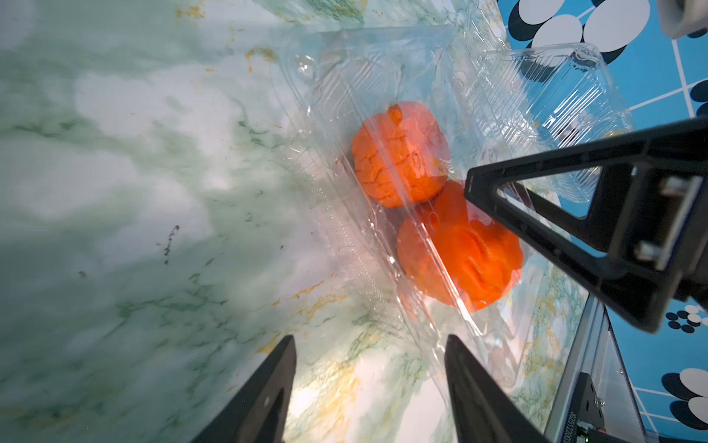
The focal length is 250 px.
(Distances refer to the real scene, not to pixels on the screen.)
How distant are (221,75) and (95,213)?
82 millimetres

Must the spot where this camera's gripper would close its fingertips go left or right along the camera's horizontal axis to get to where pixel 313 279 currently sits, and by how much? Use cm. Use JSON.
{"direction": "left", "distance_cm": 3.0}

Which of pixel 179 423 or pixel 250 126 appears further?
pixel 250 126

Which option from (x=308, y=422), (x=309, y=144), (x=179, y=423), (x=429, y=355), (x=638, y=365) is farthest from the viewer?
(x=638, y=365)

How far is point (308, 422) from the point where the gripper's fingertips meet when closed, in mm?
65

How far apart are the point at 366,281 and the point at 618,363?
0.613 metres

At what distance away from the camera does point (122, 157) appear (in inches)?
3.97

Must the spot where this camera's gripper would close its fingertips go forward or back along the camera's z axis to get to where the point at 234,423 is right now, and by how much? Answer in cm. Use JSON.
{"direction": "back", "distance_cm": 3.7}

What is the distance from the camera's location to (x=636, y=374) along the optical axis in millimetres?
489

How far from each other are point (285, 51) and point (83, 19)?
0.293 feet

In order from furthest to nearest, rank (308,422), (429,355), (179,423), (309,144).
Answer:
1. (429,355)
2. (309,144)
3. (308,422)
4. (179,423)

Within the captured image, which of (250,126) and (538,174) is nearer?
(538,174)

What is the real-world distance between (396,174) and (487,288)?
7.8cm

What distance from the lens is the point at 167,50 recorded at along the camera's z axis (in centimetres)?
11.8

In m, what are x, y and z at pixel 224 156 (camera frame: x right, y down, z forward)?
(-0.071, -0.024, 0.125)

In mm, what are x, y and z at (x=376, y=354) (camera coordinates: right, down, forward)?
(7, 87, 157)

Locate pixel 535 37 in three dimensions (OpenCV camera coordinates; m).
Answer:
(0.342, -0.323, 0.503)

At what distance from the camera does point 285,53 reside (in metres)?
0.159

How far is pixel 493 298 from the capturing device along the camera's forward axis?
139 mm

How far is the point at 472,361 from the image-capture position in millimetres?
79

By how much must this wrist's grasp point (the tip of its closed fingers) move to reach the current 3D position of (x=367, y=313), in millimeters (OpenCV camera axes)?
(1, 13, 64)

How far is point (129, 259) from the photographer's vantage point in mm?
96

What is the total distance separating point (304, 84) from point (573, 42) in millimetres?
565

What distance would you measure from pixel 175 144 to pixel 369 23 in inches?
7.37

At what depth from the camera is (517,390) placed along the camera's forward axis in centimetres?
24.9

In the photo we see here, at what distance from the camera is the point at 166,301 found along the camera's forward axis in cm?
10.1

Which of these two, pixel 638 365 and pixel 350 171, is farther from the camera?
pixel 638 365
